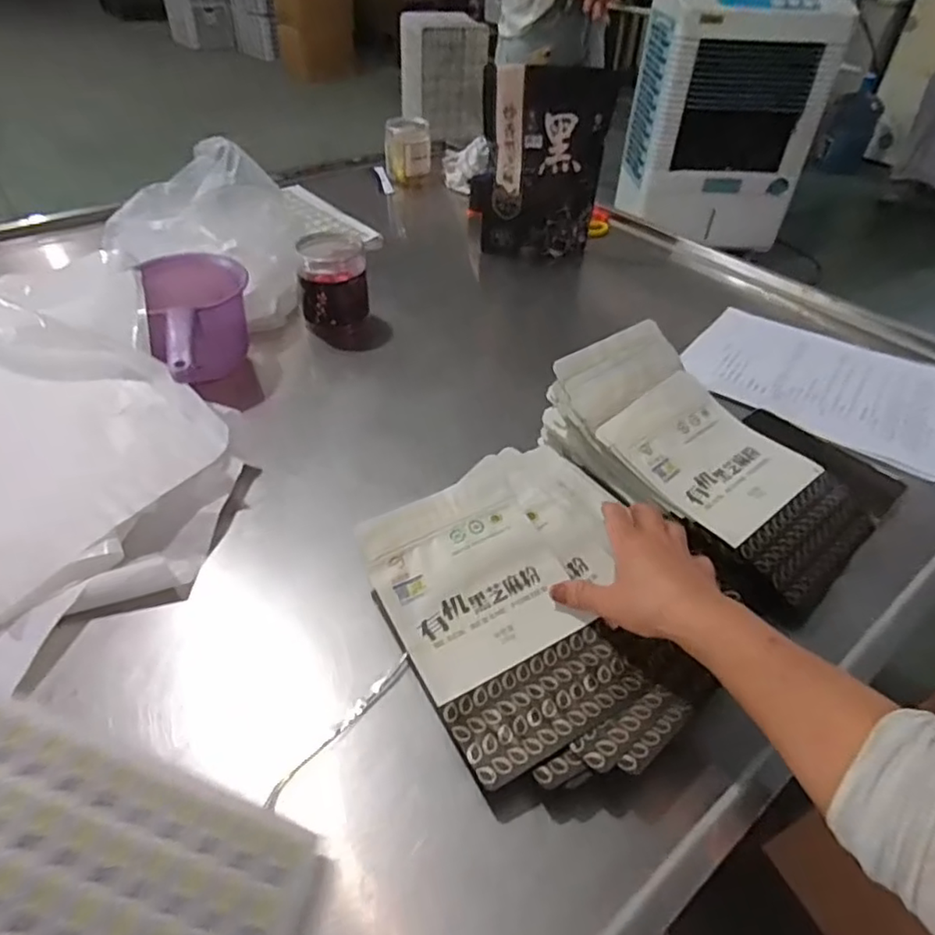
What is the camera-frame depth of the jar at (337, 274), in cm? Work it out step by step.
Edge pixels: (332, 232), (332, 328)
Real size across the line of sight ~ 12.1 cm
Size in the image = 328 - 232 = 96 px
Focal length ~ 630 px
Distance from the camera = focal length * real size / size in the image = 630 * 12.1 / 96 = 79.4 cm
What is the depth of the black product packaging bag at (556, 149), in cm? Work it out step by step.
Edge pixels: (548, 65), (548, 257)
Real size across the line of sight ~ 28.1 cm
Size in the image = 257 - 65 = 192 px
Distance from the camera = focal length * real size / size in the image = 630 * 28.1 / 192 = 92.2 cm
